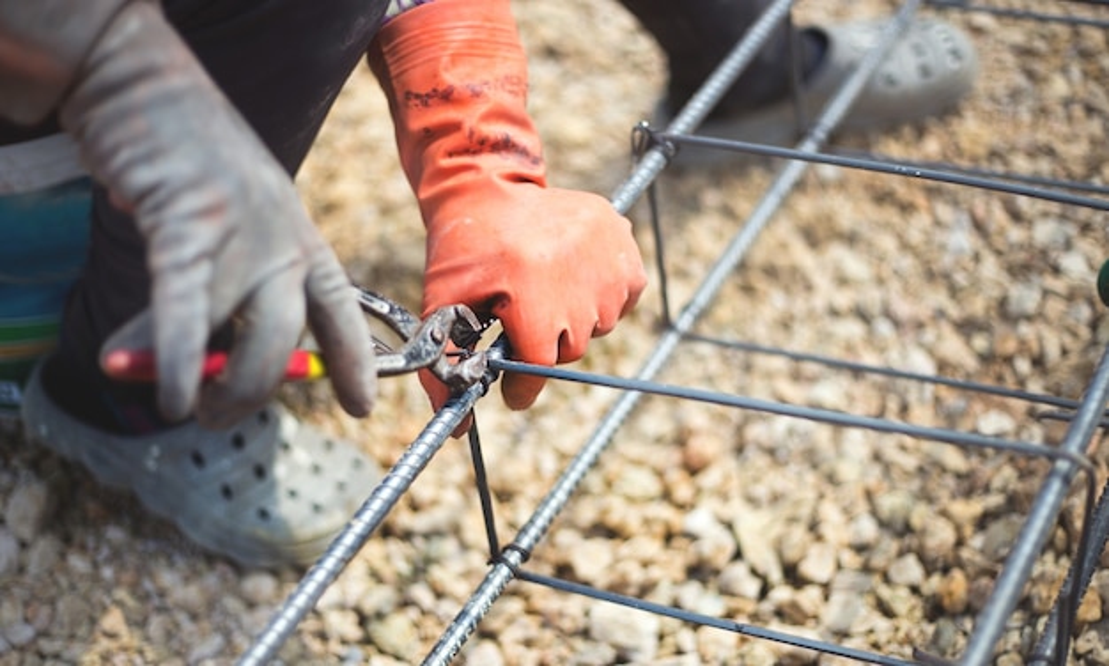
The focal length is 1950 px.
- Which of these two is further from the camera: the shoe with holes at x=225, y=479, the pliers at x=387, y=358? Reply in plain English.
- Given the shoe with holes at x=225, y=479 and the pliers at x=387, y=358, the farther one from the lens is the shoe with holes.
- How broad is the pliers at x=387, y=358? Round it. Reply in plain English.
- Edge to edge, the pliers at x=387, y=358 spans 4 cm.
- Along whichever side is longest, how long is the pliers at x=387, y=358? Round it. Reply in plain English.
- Physically, the pliers at x=387, y=358 is about 18 cm in length.
